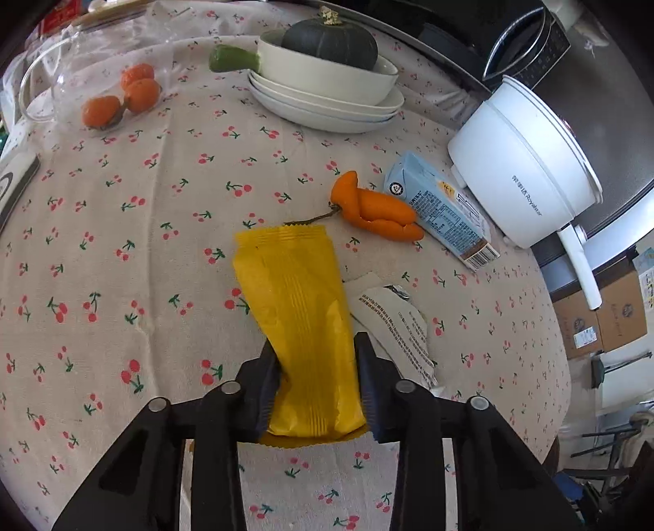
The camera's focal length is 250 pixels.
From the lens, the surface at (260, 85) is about 172 mm away.
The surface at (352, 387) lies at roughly 95 mm from the camera.
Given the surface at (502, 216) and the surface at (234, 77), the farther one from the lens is the surface at (502, 216).
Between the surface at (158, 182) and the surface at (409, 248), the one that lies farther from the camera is the surface at (409, 248).
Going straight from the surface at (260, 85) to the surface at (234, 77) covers 85 mm.
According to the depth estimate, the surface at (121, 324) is 99 mm from the camera.
